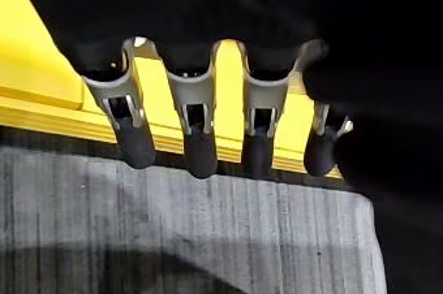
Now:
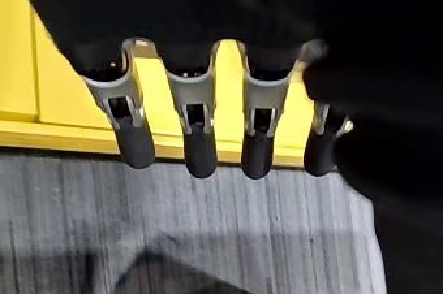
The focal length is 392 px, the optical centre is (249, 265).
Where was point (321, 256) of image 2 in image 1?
[327, 269]
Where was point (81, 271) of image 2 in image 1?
[100, 265]
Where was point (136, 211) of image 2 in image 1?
[154, 212]
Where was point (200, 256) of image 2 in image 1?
[212, 261]
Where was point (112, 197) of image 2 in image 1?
[134, 197]
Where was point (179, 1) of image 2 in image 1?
on the gripper
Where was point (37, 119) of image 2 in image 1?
[83, 107]
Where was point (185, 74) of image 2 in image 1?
on the gripper
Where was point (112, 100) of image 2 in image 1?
on the gripper
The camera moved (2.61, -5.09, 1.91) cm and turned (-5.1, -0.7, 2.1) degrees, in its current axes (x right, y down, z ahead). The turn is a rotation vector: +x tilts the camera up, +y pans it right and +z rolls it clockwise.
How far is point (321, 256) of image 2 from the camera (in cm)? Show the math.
Match in image 1: (327, 269)
Lens distortion: small
Corrected for the turn = (327, 269) rotated by (5.1, 0.7, -2.1) degrees = (332, 231)
Disparity in y = 231 - 256 = -25 px
Pixels from centre = 231 - 265 = -34 px
Depth = (focal length * move down - pixels from centre * move ahead) / disparity = (392 * (-5.09) - (-34) * 1.91) / (-25) = (-1995.28 - (-64.94)) / (-25) = -1930.34 / (-25) = 77.2 cm
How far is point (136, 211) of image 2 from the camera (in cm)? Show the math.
Match in image 1: (154, 212)
Lens distortion: small
Corrected for the turn = (154, 212) rotated by (5.1, 0.7, -2.1) degrees = (155, 180)
Disparity in y = 180 - 211 = -31 px
Pixels from centre = 180 - 265 = -85 px
Depth = (focal length * move down - pixels from centre * move ahead) / disparity = (392 * (-5.09) - (-85) * 1.91) / (-31) = (-1995.28 - (-162.35)) / (-31) = -1832.93 / (-31) = 59.1 cm
